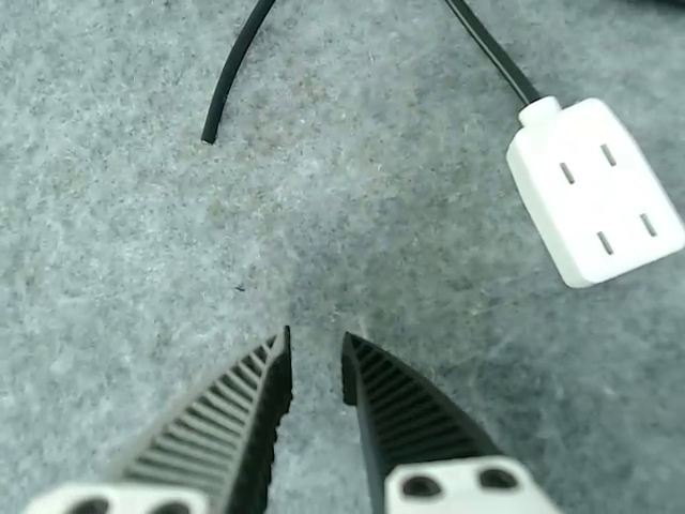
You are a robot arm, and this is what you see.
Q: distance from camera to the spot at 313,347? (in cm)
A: About 14.6 centimetres from the camera.
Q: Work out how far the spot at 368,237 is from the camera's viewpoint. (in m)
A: 0.150 metres, roughly.
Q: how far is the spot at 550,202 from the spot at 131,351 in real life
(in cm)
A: roughly 13.2 centimetres
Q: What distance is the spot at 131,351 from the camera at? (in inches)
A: Somewhere near 6.2 inches.
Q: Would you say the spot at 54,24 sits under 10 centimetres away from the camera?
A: no
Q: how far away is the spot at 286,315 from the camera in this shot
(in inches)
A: I'd estimate 5.9 inches.
